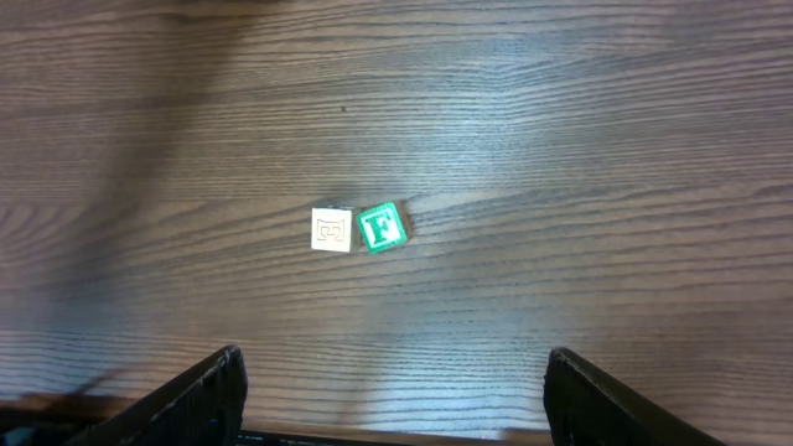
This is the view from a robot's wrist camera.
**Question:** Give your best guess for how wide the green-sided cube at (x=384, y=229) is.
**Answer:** 3.0 centimeters

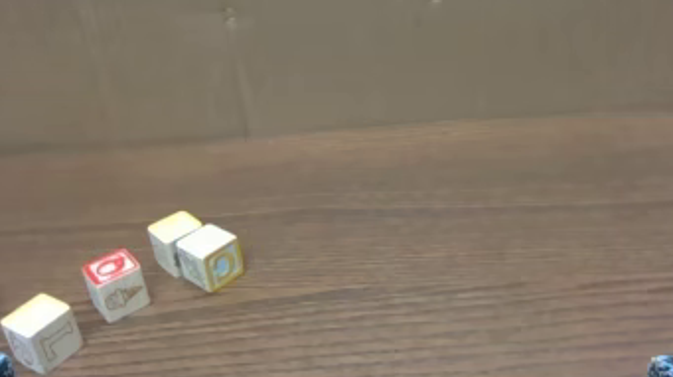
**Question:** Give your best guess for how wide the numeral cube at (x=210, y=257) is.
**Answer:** 3.9 centimeters

